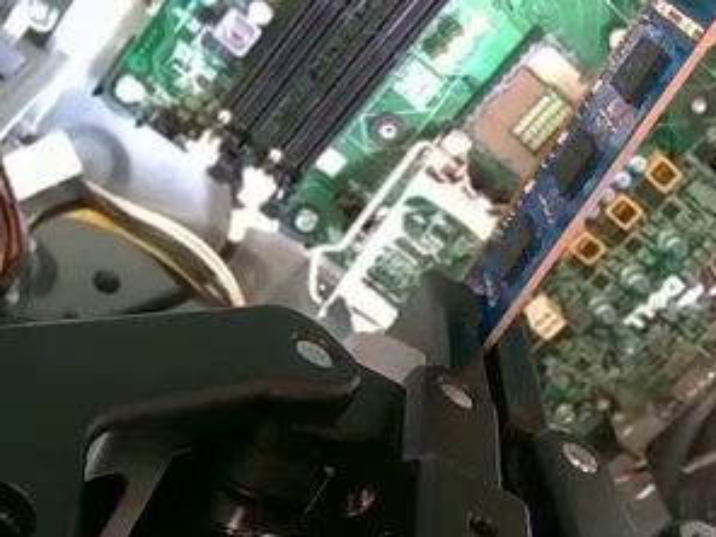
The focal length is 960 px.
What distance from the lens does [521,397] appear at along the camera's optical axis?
124mm

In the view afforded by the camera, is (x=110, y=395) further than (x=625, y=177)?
No

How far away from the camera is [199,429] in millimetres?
98

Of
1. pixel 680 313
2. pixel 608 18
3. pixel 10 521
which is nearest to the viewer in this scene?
pixel 10 521

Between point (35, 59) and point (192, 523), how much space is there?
0.231 m

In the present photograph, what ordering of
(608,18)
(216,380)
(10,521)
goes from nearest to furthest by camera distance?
(10,521) < (216,380) < (608,18)

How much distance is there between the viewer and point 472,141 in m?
0.328

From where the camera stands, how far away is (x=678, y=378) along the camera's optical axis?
0.374 m

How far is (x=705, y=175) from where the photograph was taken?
337 millimetres

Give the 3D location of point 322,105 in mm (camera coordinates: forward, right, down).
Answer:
(321, -11, -53)

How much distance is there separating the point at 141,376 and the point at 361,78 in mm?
236

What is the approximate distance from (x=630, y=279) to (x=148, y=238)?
0.175 metres

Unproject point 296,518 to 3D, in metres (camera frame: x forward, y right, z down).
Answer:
(0.108, -0.007, 0.029)

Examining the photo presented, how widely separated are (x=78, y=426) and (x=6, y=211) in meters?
0.240

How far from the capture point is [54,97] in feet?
1.093

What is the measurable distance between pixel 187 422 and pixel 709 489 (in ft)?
0.797

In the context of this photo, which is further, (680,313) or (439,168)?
(680,313)

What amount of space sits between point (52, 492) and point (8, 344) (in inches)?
0.78

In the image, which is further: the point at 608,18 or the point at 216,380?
the point at 608,18

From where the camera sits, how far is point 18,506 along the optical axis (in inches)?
2.95

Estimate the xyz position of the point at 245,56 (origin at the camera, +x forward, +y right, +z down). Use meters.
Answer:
(0.318, -0.036, -0.067)

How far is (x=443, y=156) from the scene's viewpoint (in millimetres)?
331

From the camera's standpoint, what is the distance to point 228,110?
32.3 cm
